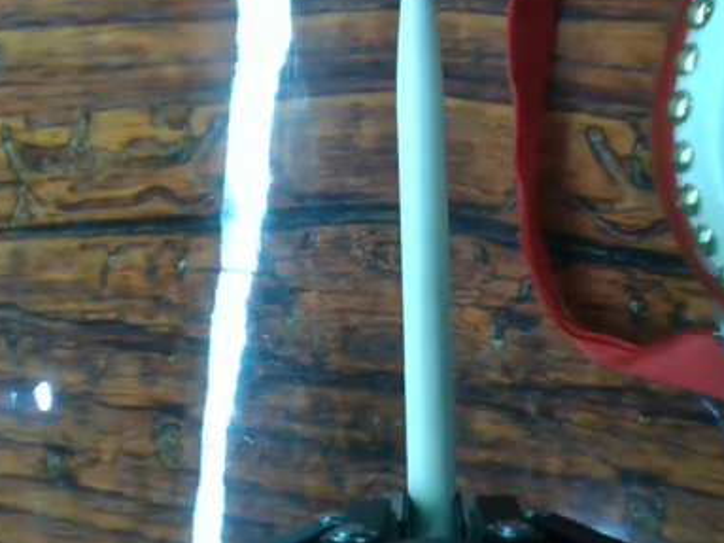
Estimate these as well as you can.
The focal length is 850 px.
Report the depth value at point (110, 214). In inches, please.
I'd say 18 in.
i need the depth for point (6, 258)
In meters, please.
The camera is 0.49 m from point (6, 258).
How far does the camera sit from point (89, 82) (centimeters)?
Roughly 45 cm from the viewpoint.
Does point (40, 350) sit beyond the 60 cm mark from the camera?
no
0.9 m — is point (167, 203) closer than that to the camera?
yes
